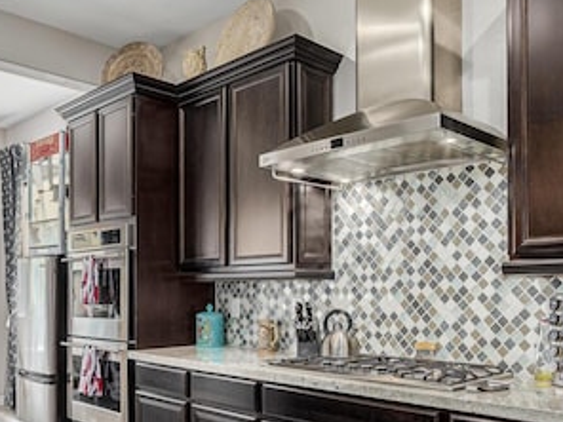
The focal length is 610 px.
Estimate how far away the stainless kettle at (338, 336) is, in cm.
308.4
